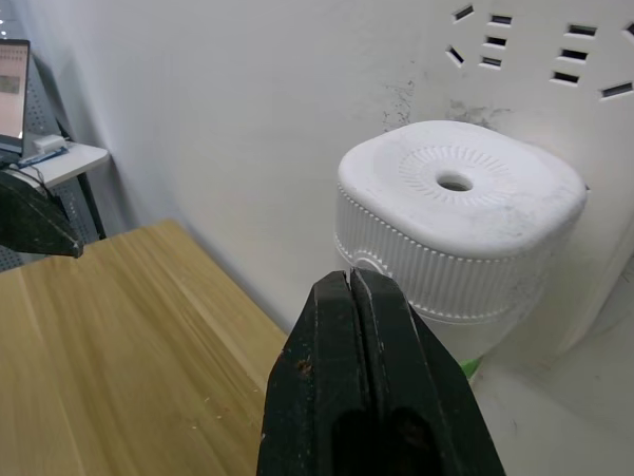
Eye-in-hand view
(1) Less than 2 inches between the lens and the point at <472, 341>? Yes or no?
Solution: No.
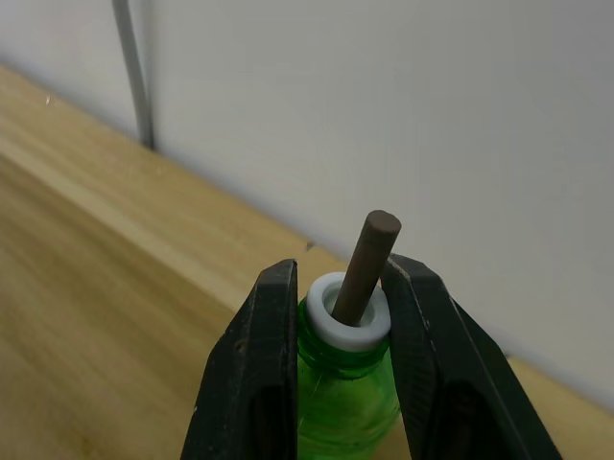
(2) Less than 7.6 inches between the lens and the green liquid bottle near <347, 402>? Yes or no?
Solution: Yes.
